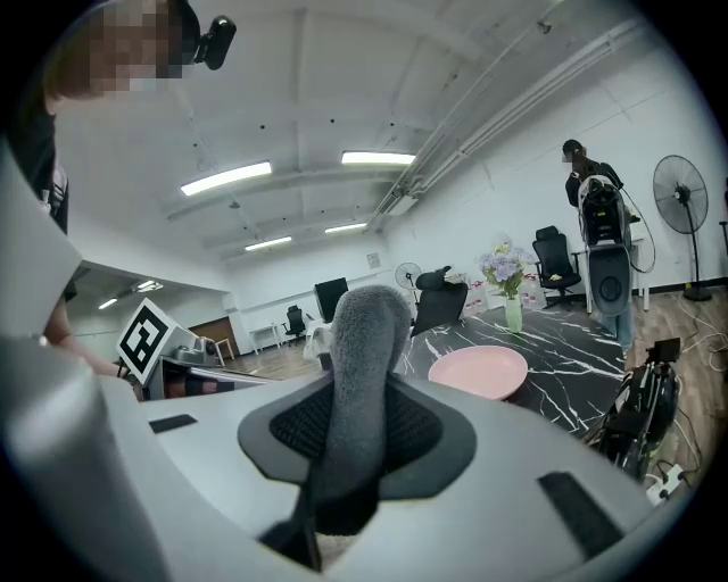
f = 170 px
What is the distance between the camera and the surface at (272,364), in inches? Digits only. 136.3
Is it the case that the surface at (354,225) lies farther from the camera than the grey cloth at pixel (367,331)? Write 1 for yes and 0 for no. 1
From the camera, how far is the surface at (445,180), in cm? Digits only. 327.8
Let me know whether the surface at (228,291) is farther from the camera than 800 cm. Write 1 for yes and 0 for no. 0
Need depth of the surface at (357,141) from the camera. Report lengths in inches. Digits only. 99.7
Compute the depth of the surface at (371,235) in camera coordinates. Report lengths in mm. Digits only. 6189
